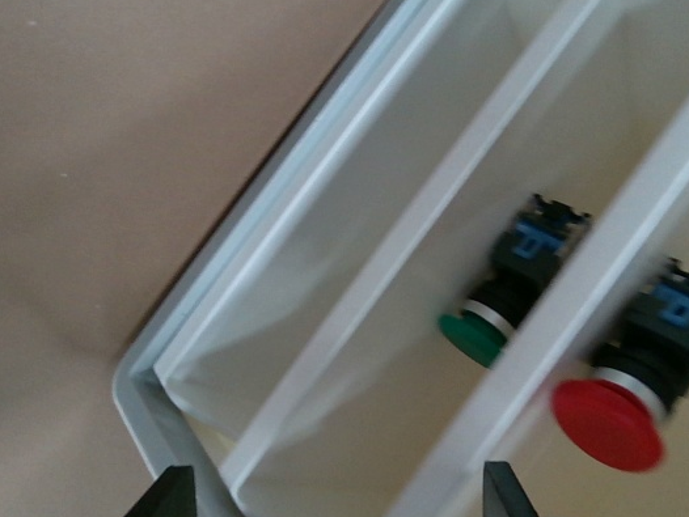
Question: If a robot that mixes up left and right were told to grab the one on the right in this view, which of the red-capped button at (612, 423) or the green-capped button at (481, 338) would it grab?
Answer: The green-capped button.

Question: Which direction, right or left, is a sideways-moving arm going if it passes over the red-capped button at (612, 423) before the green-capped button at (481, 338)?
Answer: Left.

